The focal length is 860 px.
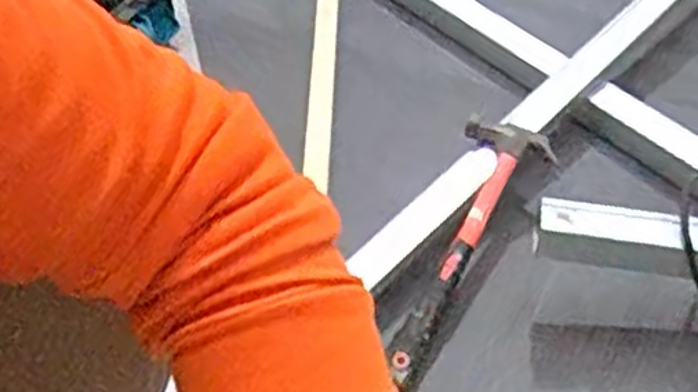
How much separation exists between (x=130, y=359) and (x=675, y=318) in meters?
0.505

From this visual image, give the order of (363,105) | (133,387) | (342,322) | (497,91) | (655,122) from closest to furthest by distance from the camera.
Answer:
(342,322)
(133,387)
(655,122)
(497,91)
(363,105)

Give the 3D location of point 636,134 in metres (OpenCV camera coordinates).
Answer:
(0.294, -0.063, 0.887)

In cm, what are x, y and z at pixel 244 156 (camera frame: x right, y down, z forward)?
(-4.2, -1.6, 34.8)

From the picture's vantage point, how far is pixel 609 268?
0.729 m

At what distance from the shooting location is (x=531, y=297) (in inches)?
30.06

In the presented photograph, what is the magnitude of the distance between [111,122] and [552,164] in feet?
1.925

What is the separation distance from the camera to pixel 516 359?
29.36 inches

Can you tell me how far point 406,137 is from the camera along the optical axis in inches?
42.30

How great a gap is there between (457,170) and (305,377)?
57.3 cm

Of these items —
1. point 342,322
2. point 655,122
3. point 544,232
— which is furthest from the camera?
point 655,122

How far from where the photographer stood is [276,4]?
1.248 meters

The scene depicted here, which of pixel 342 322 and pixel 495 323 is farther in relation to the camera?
pixel 495 323

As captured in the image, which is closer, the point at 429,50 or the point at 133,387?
the point at 133,387

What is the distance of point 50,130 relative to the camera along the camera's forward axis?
0.297 metres

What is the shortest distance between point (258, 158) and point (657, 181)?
0.626 metres

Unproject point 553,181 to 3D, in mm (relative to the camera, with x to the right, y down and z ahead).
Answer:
(195, -14, 826)

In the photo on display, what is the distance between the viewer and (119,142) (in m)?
0.312

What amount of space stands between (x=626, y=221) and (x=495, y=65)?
0.337m

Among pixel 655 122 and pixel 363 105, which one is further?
pixel 363 105

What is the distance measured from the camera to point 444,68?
1057 millimetres

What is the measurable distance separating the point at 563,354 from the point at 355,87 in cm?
50.8

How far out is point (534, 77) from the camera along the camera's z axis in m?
0.966
